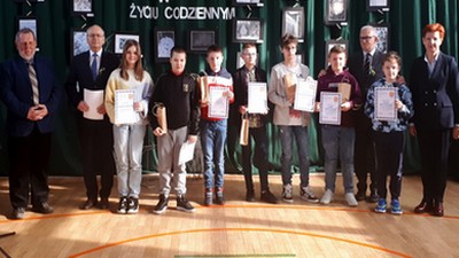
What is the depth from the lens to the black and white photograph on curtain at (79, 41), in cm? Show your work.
Edge pixels: (74, 30), (74, 56)
Physical size across the view ≈ 30.5 cm
Apparent size = 56 - 30 = 26 px
Focal length ≈ 500 px
Depth = focal length * physical size / apparent size = 500 * 30.5 / 26 = 586.5 cm
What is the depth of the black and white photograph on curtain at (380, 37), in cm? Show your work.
Edge pixels: (379, 25), (385, 52)
Physical size across the view ≈ 33.8 cm
Apparent size = sqrt((385 - 379)^2 + (52 - 25)^2) = 28 px
Depth = focal length * physical size / apparent size = 500 * 33.8 / 28 = 603.6 cm
